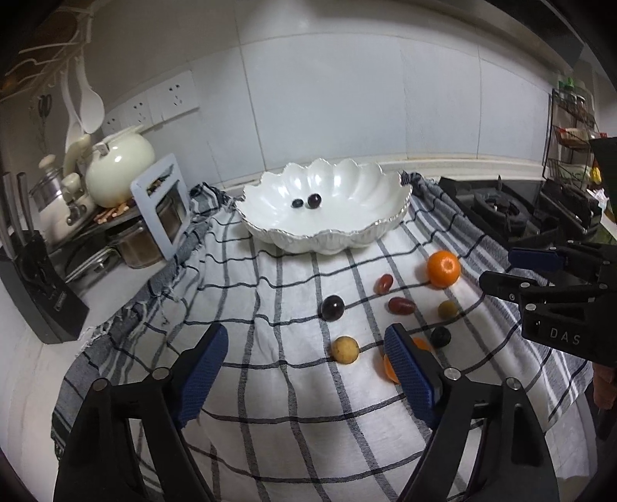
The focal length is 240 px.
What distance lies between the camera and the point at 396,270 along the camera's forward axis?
11.91 inches

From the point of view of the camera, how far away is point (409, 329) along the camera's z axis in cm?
23.4

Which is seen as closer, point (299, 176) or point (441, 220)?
point (441, 220)

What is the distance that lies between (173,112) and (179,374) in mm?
515

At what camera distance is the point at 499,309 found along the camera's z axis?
0.208 meters

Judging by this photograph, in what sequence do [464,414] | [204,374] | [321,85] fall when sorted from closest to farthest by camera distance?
1. [464,414]
2. [204,374]
3. [321,85]

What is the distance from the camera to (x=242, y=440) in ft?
0.542

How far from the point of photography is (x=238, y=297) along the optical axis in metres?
0.305

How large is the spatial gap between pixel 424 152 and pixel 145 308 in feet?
2.227

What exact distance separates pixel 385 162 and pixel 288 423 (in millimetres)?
541

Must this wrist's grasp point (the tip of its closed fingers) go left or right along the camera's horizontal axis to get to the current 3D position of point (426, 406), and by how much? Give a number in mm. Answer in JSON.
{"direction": "right", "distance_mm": 41}

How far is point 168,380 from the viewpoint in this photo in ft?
0.213

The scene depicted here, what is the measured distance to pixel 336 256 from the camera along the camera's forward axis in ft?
1.114

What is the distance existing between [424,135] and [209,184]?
53.0cm

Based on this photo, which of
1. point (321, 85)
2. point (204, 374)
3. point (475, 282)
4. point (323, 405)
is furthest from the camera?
point (321, 85)

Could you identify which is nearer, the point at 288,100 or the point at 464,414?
the point at 464,414

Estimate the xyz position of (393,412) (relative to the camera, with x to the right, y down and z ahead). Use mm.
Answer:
(79, 135, 170)

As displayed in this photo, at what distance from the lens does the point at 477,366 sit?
0.180 m

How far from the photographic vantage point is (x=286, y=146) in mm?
466

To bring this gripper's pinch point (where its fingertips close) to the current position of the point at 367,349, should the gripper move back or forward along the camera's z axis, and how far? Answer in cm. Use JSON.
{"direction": "forward", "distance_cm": 9.5}

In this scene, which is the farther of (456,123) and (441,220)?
(456,123)

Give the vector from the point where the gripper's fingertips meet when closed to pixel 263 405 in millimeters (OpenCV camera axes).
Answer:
(-40, 101, 62)

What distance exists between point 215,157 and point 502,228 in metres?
0.572

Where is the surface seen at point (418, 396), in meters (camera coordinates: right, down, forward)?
(0.040, 0.048, 0.068)

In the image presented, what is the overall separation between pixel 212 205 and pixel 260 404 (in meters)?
0.396

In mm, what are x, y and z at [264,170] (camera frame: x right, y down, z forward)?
(-92, -205, 495)

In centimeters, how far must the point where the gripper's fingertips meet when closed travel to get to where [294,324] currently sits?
13.6
